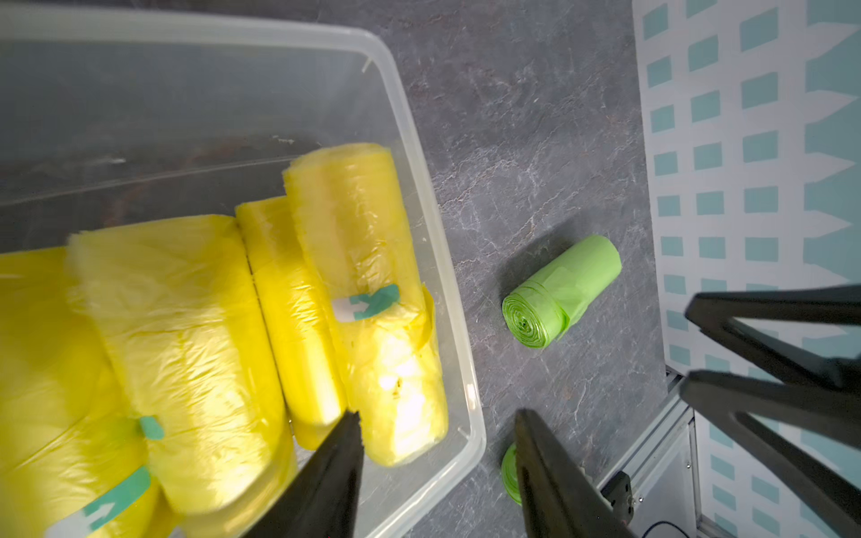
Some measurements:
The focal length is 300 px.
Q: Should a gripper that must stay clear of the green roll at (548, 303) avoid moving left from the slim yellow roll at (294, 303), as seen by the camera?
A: No.
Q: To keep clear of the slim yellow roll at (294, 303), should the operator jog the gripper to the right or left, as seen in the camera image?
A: Right.
